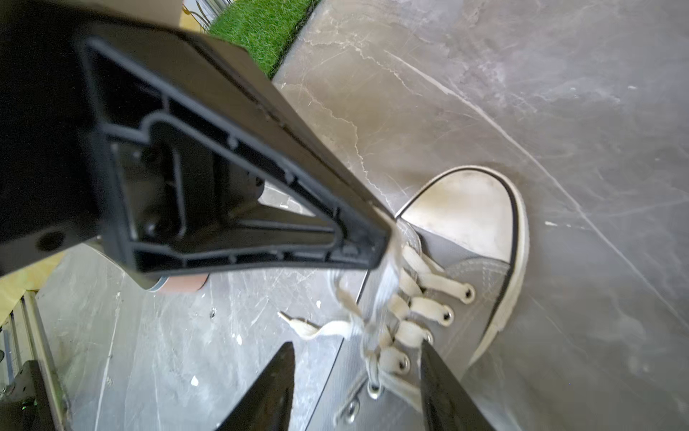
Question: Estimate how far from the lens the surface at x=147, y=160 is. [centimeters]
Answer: approx. 6.4 cm

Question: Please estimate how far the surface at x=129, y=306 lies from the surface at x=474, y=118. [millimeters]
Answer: approx. 472 mm

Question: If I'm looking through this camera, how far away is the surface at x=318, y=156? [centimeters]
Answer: approx. 7.1 cm

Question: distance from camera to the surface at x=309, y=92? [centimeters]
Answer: approx. 34.1 cm

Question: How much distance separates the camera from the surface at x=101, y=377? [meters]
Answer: approx. 0.298 m

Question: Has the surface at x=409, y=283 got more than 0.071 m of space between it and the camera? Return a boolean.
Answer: true

